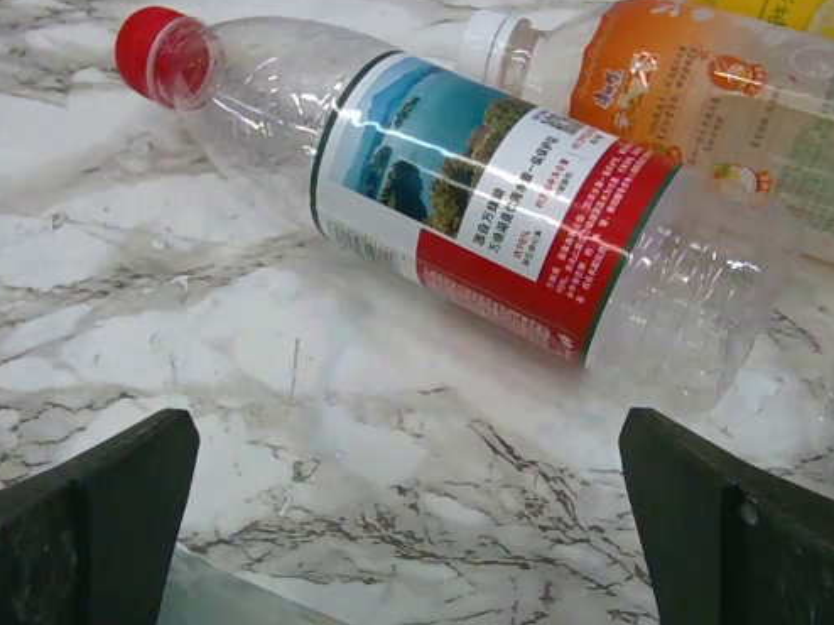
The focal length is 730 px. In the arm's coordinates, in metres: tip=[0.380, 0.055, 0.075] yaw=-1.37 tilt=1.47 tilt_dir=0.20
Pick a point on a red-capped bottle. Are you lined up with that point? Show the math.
Red-capped bottle: pixel (475, 193)
Going straight down, the gripper lands at: (416, 528)
Error right in the picture ≈ 0.019 m
Error up in the picture ≈ 0.067 m
Picture right, in the arm's axes = (cos(yaw), sin(yaw)) = (cos(-1.37), sin(-1.37)) = (0.199, -0.980)
Picture up, in the arm's axes = (-sin(yaw), cos(yaw)) = (0.980, 0.199)
Move = error right × picture right + error up × picture up = 0.019 × (0.199, -0.980) + 0.067 × (0.980, 0.199) = (0.069, -0.005) m
New position = tip + move = (0.380, 0.055) + (0.069, -0.005) = (0.449, 0.050) m
Distance to move = √(0.069² + (-0.005)²) = 0.069 m
Lined up (within 0.02 m)? 0.069 ≥ 0.02, so no
